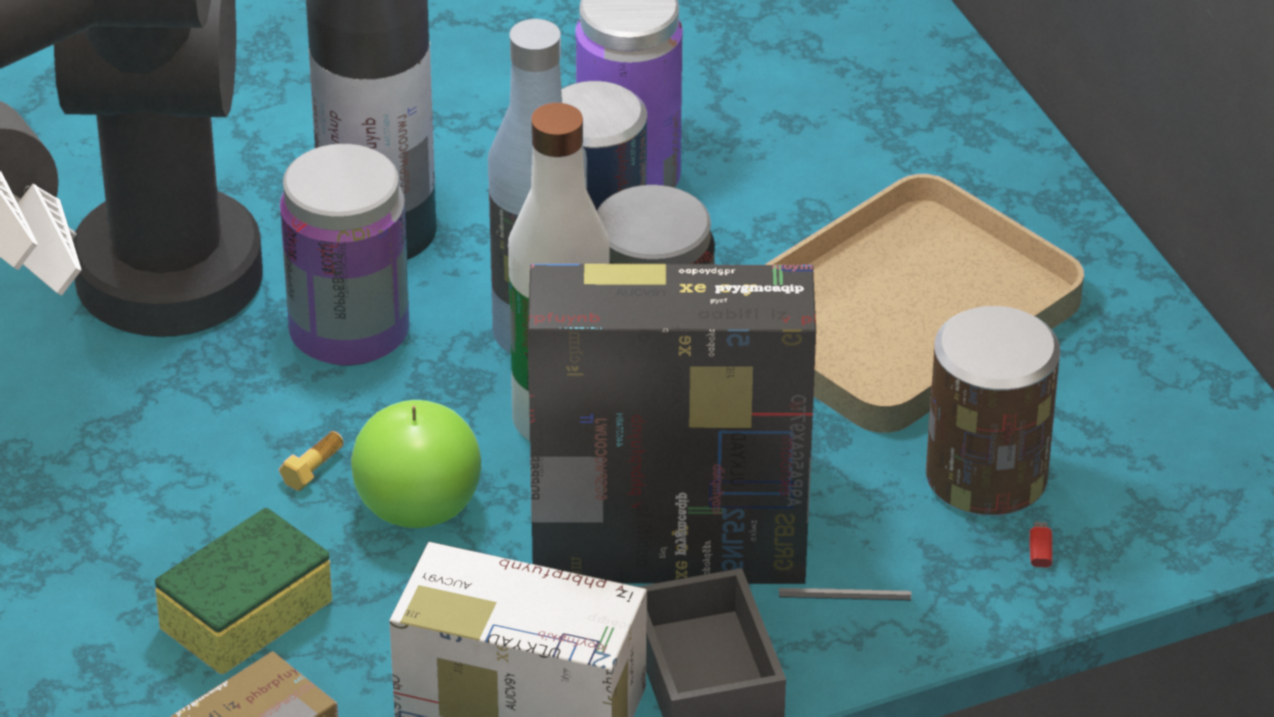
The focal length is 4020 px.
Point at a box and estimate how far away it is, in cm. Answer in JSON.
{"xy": [671, 419], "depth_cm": 228.6}
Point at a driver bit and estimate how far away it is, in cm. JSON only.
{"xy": [844, 594], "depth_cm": 236.0}
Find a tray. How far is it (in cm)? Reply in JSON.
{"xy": [914, 287], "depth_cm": 257.2}
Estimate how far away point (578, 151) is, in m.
2.339
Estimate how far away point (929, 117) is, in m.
2.711
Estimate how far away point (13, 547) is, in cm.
239.4
